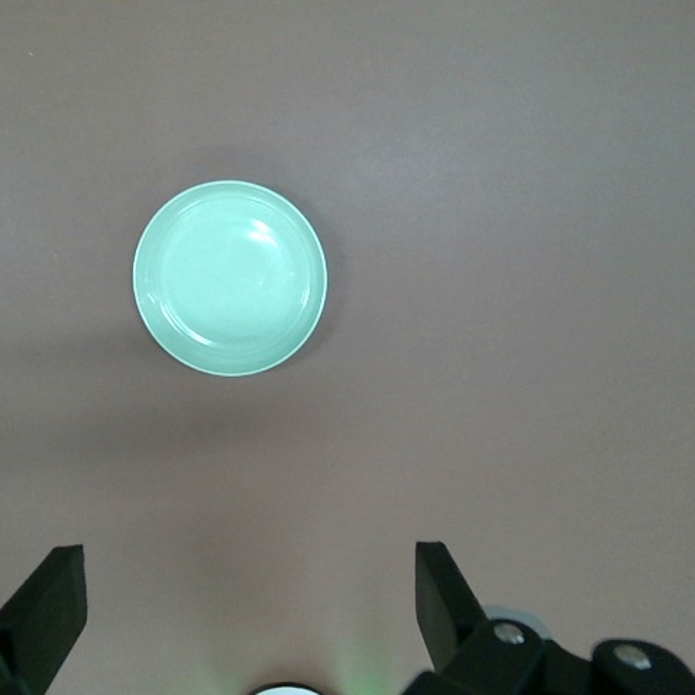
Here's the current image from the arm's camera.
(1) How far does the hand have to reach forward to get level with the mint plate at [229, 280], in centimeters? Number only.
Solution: 43.9
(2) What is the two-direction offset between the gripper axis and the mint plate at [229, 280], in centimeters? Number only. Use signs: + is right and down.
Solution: -4.6, -8.3
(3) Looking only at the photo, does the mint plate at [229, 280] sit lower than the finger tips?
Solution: no
